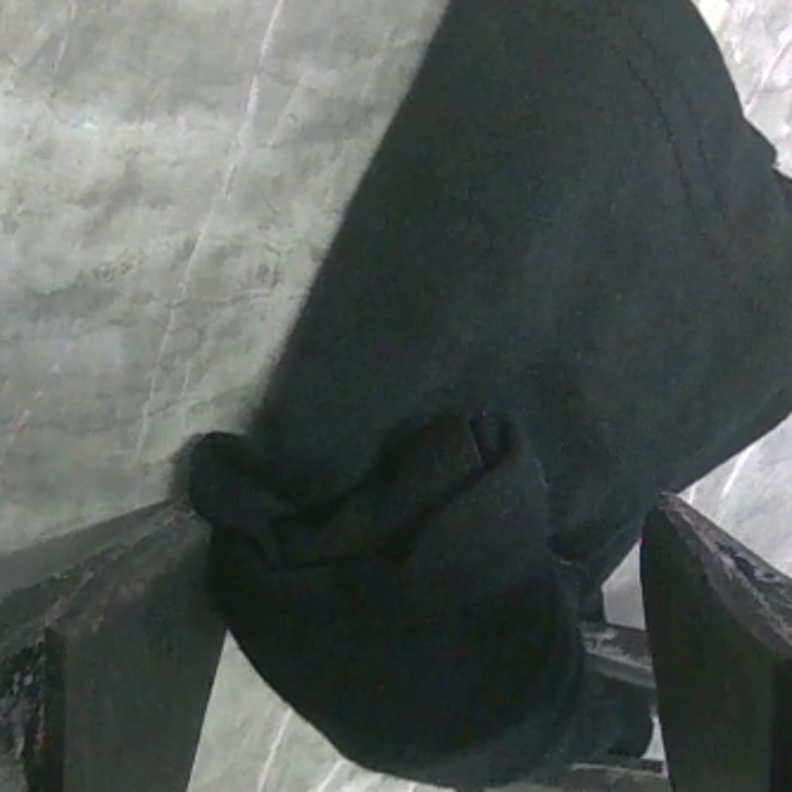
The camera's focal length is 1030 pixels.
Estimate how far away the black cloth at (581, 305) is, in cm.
16.3
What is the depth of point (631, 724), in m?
0.17
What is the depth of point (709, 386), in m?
0.20
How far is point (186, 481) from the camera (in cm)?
14.6
